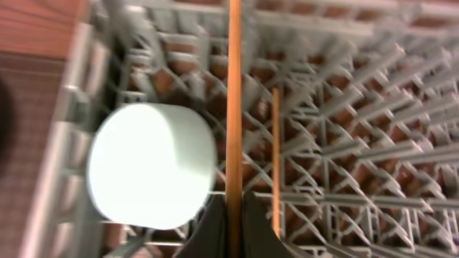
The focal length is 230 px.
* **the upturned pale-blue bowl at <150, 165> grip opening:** 0.113 m
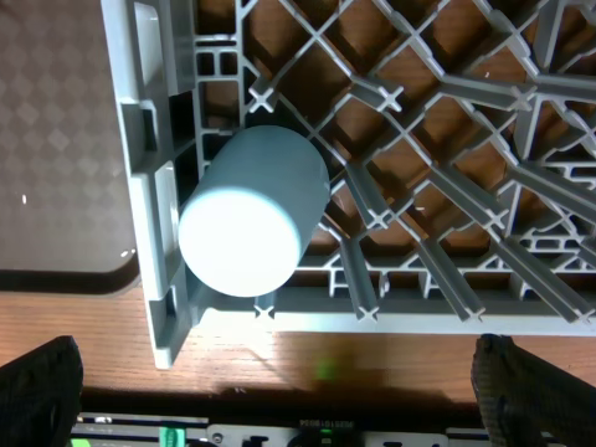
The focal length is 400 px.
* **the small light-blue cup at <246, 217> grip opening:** 0.057 m
